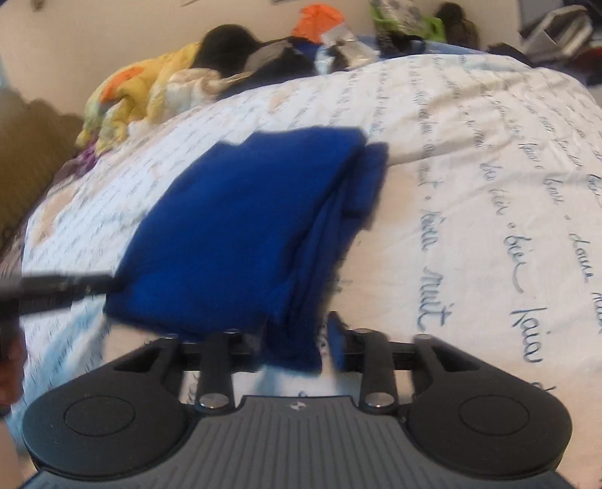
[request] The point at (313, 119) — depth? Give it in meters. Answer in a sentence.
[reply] It's about 0.437 m away.
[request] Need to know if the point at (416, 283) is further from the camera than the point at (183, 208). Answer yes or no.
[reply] No.
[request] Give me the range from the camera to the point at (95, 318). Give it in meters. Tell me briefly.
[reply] 0.237 m, roughly.
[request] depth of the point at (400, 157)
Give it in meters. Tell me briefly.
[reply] 0.283 m or so.
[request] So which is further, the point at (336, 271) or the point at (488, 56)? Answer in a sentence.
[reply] The point at (488, 56) is more distant.
